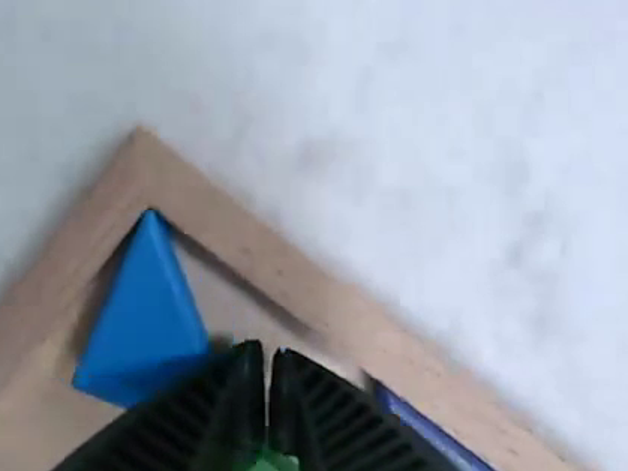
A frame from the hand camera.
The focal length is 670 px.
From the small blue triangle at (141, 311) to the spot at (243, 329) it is 0.018 m.
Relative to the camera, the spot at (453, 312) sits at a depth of 0.126 m.
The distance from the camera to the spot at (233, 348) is 0.115 m.
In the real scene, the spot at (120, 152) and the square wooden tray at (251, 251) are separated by 0.027 m, point to point.
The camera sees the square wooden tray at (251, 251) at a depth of 0.114 m.
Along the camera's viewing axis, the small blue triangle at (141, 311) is 0.112 m out.
